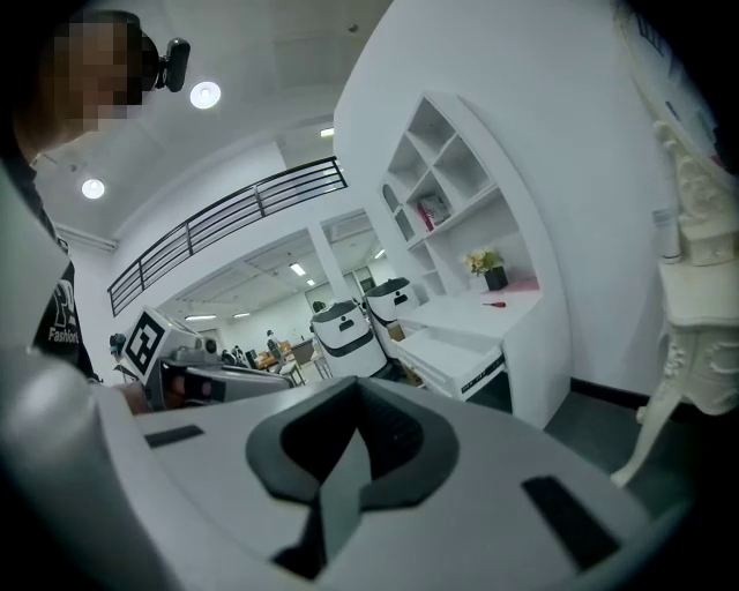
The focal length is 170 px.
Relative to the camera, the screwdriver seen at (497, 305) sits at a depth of 73.2 cm.
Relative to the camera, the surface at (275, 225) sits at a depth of 250.7 cm.
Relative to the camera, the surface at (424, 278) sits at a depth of 154.8 cm.
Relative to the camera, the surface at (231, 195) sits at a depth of 250.7 cm.
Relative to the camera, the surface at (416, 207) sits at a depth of 127.8 cm.
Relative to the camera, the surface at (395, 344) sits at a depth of 100.6 cm.
